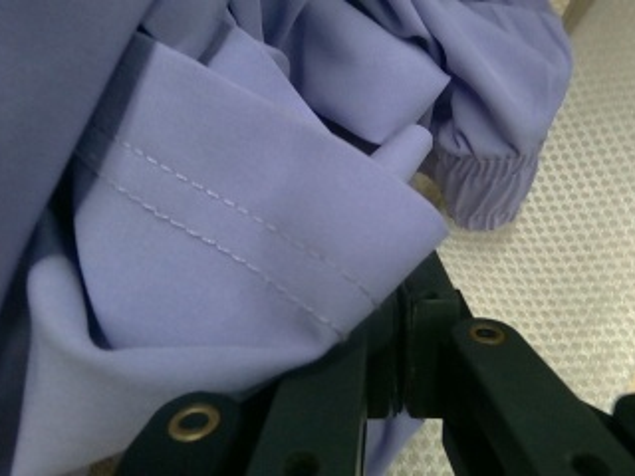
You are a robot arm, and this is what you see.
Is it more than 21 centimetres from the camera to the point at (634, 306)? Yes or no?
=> no
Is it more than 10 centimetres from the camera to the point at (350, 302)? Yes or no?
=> no
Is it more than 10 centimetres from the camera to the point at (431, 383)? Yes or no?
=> no
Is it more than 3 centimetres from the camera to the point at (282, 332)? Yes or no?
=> yes
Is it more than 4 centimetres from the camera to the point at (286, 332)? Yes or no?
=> yes
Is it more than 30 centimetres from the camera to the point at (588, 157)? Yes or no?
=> no
